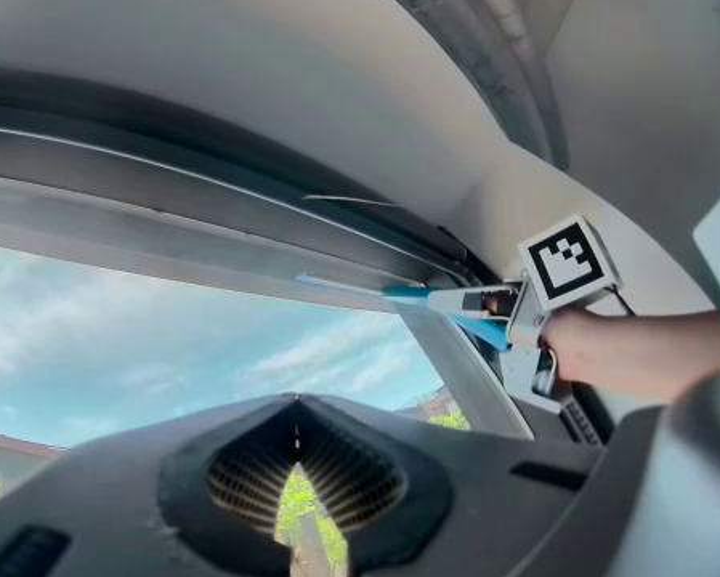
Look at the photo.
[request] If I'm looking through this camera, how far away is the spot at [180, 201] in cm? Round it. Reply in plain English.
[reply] The z-distance from the camera to the spot at [180, 201] is 20 cm.
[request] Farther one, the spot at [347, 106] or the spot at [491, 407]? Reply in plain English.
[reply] Of the spot at [347, 106] and the spot at [491, 407], the more distant from the viewpoint is the spot at [491, 407].
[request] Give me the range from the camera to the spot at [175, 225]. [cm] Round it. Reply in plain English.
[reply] The z-distance from the camera to the spot at [175, 225] is 22 cm.
